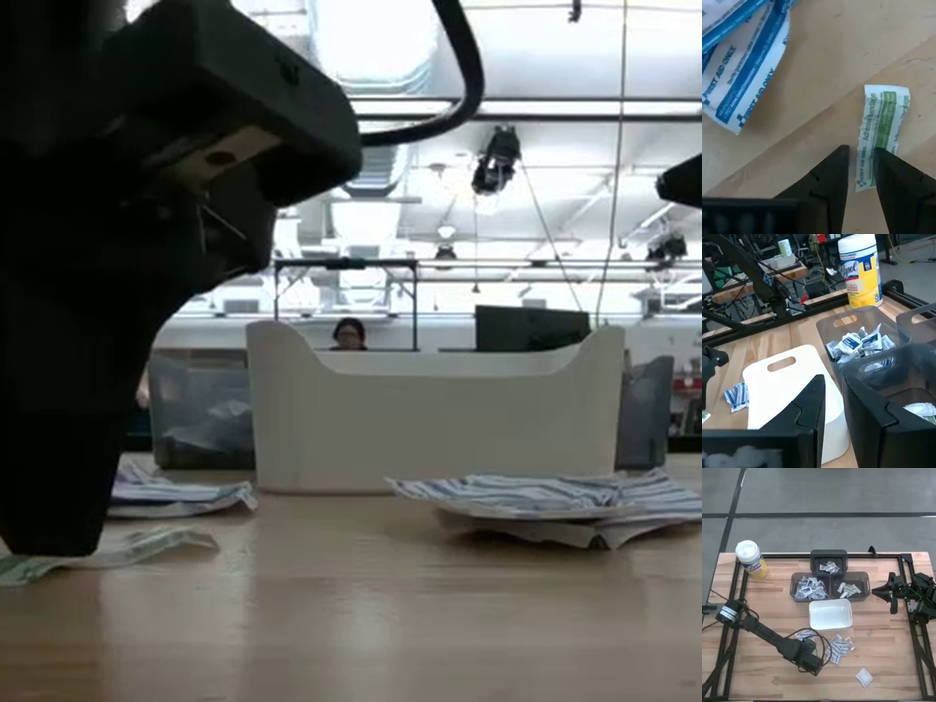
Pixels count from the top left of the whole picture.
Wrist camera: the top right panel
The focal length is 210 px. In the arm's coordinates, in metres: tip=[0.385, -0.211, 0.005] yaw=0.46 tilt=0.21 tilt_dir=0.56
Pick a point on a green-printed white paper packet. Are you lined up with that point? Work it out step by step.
Green-printed white paper packet: pixel (881, 127)
Where the gripper would land: (857, 155)
Gap right in the picture: about 0.010 m
Gap up in the picture: about 0.017 m
Picture right, in the arm's axes = (cos(yaw), sin(yaw)) = (cos(0.46), sin(0.46)) = (0.896, 0.444)
Picture up, in the arm's axes = (-sin(yaw), cos(yaw)) = (-0.444, 0.896)
Move = gap right * picture right + gap up * picture up = 0.010 * (0.896, 0.444) + 0.017 * (-0.444, 0.896) = (0.001, 0.020) m
Target = tip + move = (0.385, -0.211) + (0.001, 0.020) = (0.386, -0.191) m
Length of the move = sqrt(0.001^2 + 0.020^2) = 0.02002 m
Lined up (within 0.02 m)? 0.02002 >= 0.02, so no
